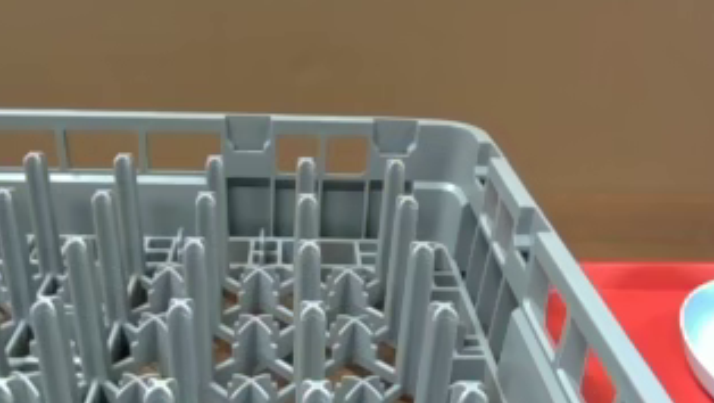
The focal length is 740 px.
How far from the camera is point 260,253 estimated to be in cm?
48.4

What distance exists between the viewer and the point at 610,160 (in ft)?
2.117

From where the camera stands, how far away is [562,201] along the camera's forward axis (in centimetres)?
62.9

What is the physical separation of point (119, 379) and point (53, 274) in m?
0.105

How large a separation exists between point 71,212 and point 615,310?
354 mm

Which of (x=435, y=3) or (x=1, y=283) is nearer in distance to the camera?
(x=1, y=283)

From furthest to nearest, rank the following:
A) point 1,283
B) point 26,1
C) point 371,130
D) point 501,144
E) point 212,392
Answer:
point 501,144 > point 26,1 > point 371,130 > point 1,283 > point 212,392

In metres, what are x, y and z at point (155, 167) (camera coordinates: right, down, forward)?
(-0.133, -0.022, 0.486)

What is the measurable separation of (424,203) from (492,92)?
0.513 ft

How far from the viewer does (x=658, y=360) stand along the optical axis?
0.426m

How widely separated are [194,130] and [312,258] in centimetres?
12.8

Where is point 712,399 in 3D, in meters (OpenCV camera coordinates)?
(0.191, 0.107, 0.395)

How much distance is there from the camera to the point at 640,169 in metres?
0.651

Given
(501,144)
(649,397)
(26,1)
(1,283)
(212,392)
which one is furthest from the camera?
(501,144)

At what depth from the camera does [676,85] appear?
0.623 m

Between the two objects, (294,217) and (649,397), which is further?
(294,217)

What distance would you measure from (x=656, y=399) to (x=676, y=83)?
449 millimetres

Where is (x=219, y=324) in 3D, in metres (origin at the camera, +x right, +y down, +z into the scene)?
(-0.078, 0.069, 0.409)

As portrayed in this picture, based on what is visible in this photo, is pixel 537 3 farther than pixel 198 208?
Yes

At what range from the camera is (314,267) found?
0.399 meters

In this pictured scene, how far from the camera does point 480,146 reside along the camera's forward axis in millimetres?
460

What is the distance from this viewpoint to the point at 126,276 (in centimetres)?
44.2

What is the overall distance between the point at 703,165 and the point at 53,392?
22.37 inches
